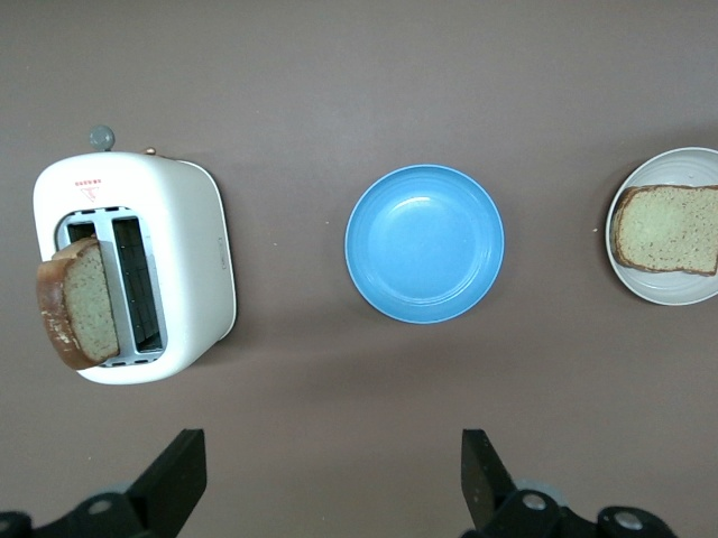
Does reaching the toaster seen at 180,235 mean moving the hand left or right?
Left.
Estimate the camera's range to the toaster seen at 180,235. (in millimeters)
Roughly 410 millimeters.
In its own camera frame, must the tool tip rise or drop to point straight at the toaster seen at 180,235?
Up.
